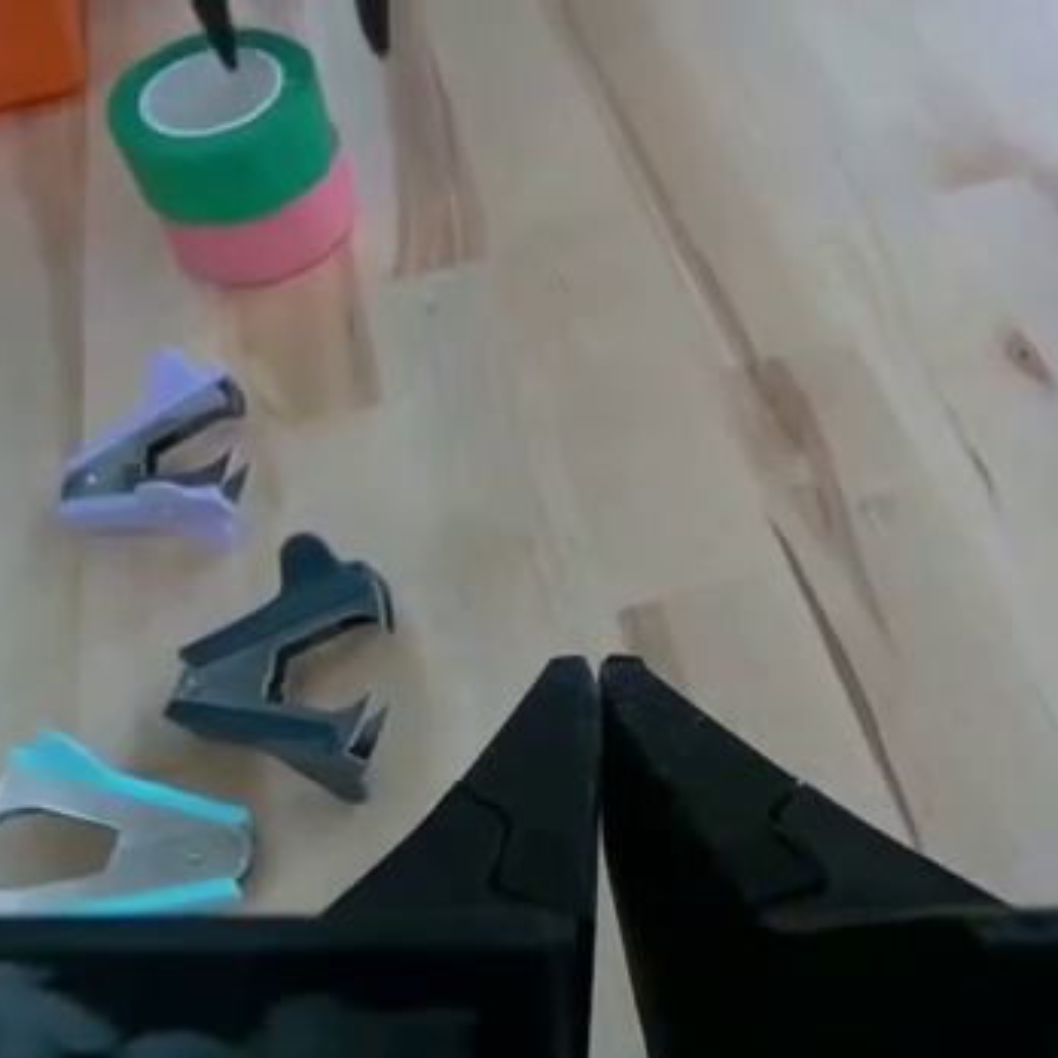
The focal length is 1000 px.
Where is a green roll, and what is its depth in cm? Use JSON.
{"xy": [224, 135], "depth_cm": 27.3}
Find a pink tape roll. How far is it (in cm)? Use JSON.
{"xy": [251, 254], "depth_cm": 30.1}
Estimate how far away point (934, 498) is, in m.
0.25
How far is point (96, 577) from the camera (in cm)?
25.9
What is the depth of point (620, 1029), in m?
0.19
